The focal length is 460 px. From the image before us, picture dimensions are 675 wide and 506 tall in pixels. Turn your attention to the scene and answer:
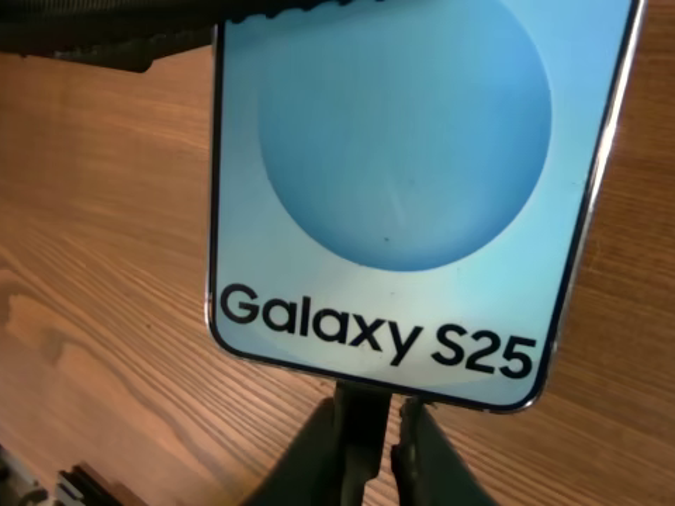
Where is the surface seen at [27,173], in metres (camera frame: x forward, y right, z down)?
(0.575, -0.370, -0.096)

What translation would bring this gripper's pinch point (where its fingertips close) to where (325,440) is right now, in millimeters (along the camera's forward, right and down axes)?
(-22, -9, -5)

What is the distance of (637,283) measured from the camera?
228mm

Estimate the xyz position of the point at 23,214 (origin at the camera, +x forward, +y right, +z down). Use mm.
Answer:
(577, -377, -47)

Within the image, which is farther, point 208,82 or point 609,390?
point 208,82

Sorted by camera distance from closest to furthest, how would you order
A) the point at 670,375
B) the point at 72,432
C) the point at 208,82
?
the point at 670,375
the point at 208,82
the point at 72,432

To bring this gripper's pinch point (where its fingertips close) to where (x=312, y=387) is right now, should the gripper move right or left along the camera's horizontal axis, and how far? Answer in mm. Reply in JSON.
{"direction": "left", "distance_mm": 25}

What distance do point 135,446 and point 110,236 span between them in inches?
8.21

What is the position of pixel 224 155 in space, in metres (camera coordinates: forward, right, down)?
(0.085, -0.020, -0.018)

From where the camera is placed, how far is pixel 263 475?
1.203 ft

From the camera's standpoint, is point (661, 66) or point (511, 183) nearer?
point (511, 183)

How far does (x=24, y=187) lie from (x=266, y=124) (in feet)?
2.03

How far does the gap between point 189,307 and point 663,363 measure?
1.170ft

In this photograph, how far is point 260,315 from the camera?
0.09 m

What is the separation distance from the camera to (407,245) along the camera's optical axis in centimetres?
7.7

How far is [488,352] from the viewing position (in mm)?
78

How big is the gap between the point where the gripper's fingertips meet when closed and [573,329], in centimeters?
19.5

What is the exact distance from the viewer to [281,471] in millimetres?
63

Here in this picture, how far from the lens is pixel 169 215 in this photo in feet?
1.42

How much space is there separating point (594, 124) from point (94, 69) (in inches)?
21.83

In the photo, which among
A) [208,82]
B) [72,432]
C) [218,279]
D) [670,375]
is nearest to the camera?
[218,279]

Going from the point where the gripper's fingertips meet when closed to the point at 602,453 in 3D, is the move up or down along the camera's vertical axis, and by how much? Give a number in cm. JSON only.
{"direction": "down", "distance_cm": 7.4}

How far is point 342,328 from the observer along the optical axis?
84 mm

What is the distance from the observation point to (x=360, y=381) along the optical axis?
0.09 meters

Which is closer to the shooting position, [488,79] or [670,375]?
[488,79]

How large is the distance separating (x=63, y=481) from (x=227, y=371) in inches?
9.82

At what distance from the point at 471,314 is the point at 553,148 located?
0.03 m
